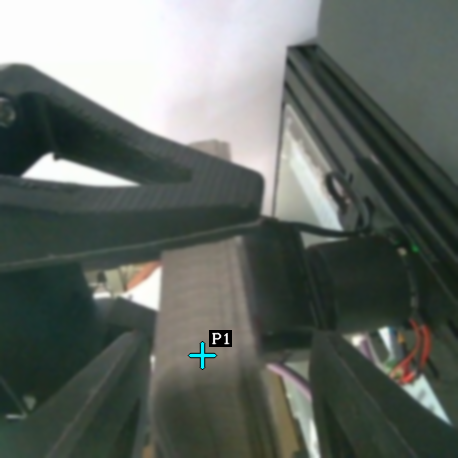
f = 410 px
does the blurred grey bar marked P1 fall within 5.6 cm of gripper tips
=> Yep.
